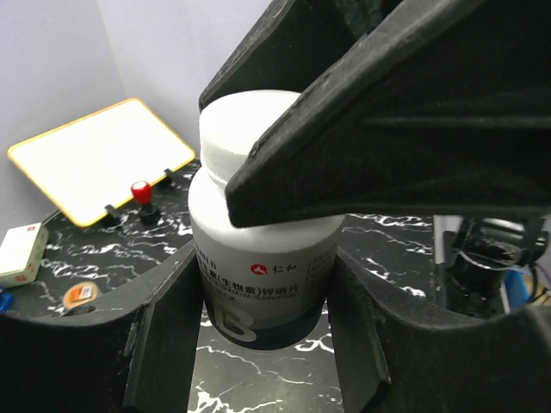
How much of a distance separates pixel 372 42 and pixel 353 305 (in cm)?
6.8

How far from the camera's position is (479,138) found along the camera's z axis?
7.0cm

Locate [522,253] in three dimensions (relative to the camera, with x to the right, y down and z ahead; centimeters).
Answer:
(28.2, 5.0, 37.2)

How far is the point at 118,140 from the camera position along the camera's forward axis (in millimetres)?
712

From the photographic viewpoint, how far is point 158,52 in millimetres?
743

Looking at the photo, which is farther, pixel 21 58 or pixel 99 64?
pixel 99 64

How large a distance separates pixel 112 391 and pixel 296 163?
0.190 ft

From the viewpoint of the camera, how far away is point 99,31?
0.743m

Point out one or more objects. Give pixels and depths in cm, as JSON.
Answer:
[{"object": "bottle", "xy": [263, 284], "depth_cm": 9.8}]

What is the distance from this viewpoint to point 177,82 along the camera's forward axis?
0.772 meters

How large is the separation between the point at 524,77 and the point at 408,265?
490 mm

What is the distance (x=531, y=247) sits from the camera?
0.366m

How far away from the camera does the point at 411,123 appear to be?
6.7 cm

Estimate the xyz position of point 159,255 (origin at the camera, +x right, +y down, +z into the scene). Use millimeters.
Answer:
(-184, 78, 566)

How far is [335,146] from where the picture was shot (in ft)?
0.228

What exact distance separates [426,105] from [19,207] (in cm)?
78.0

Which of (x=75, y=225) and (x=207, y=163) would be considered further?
(x=75, y=225)
